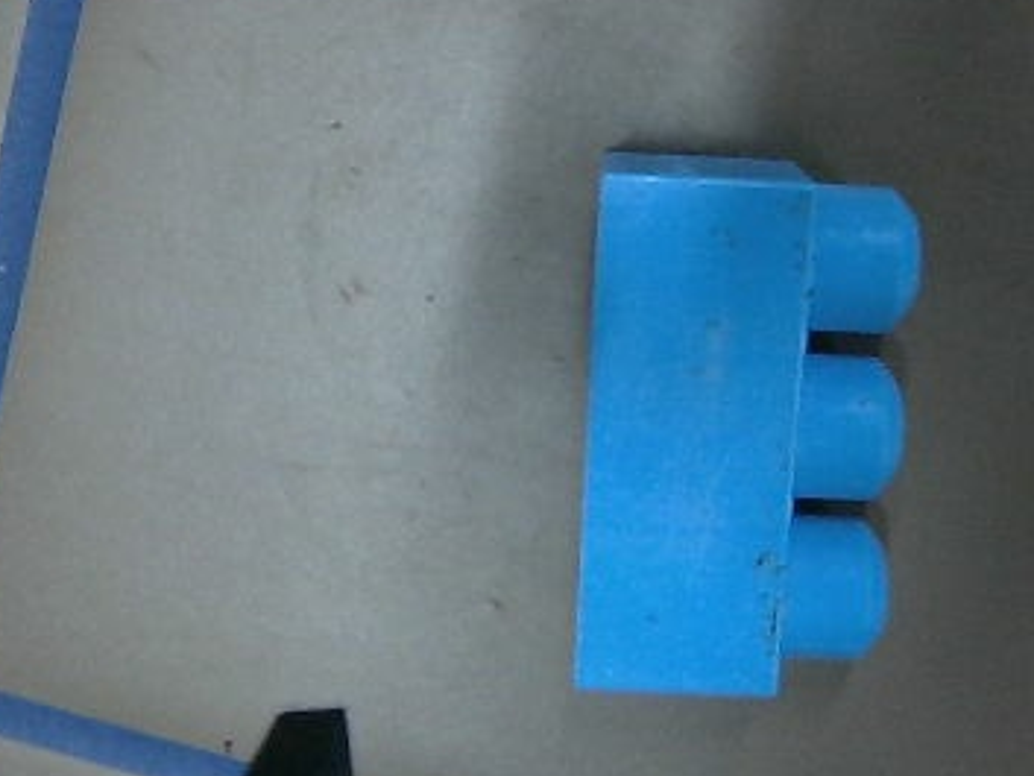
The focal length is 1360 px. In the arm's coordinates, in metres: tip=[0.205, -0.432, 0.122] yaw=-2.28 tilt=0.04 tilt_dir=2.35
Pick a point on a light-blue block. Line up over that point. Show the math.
Light-blue block: at (722, 426)
Where the gripper would land: (744, 521)
Offset right in the image ≈ -0.003 m
Offset up in the image ≈ 0.017 m
Image right, in the arm's axes = (cos(yaw), sin(yaw)) = (cos(-2.28), sin(-2.28)) = (-0.651, -0.759)
Image up, in the arm's axes = (-sin(yaw), cos(yaw)) = (0.759, -0.651)
Move = offset right × image right + offset up × image up = -0.003 × (-0.651, -0.759) + 0.017 × (0.759, -0.651) = (0.015, -0.009) m
Goal = tip + move = (0.205, -0.432) + (0.015, -0.009) = (0.220, -0.441) m
Length of the move = √(0.015² + (-0.009)²) = 0.017 m
Lined up before the move (within 0.02 m)? 0.017 < 0.02, so yes
